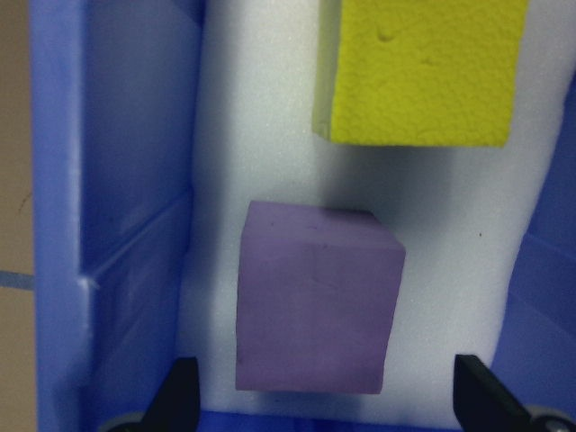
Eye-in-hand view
the spot at pixel [404, 114] depth value: 13 cm
the spot at pixel [287, 385] distance from lens: 16 cm
camera depth of the spot at pixel [64, 139]: 9 cm
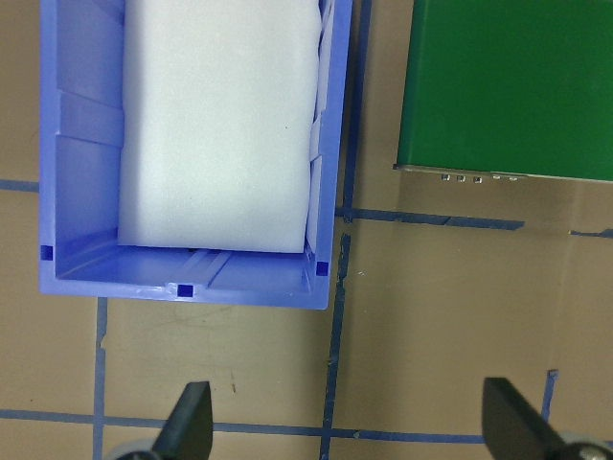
the spot at pixel [145, 390] depth value: 46 cm
the spot at pixel [281, 131] distance from lens: 40 cm
camera depth of the spot at pixel [463, 134]: 37 cm
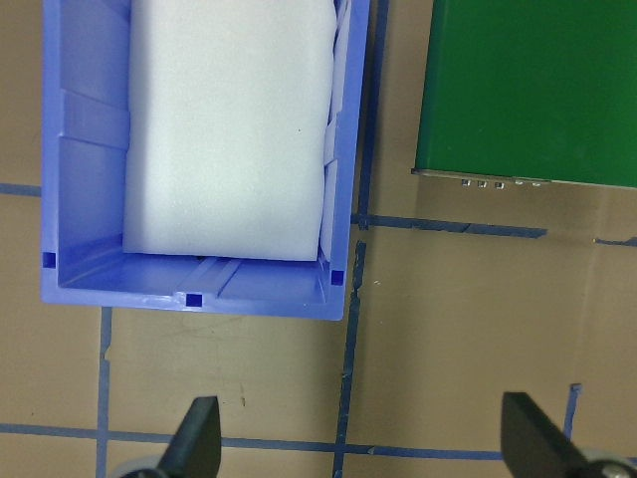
the spot at pixel [154, 54] depth value: 39 cm
the spot at pixel [223, 24] distance from lens: 39 cm
camera depth of the spot at pixel [318, 200]: 41 cm
